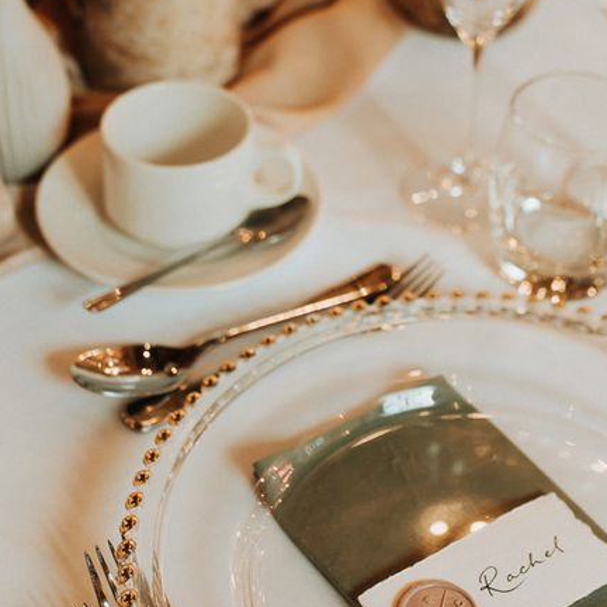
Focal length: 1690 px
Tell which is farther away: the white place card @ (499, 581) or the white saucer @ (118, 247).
The white saucer.
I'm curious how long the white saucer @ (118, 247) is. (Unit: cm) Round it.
Roughly 13 centimetres.
